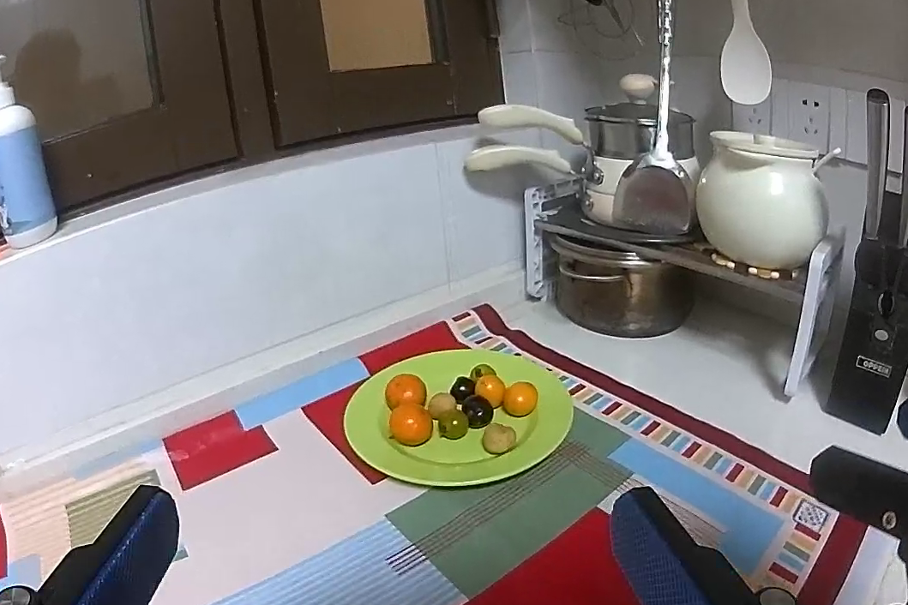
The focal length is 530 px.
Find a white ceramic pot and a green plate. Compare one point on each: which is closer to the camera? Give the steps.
White ceramic pot: pixel (760, 194), depth ~ 40.6 cm
Green plate: pixel (441, 461), depth ~ 46.0 cm
Comparison: 40.6 < 46.0
Answer: white ceramic pot
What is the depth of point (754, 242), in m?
0.43
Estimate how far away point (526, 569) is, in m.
0.35
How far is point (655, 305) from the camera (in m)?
0.59
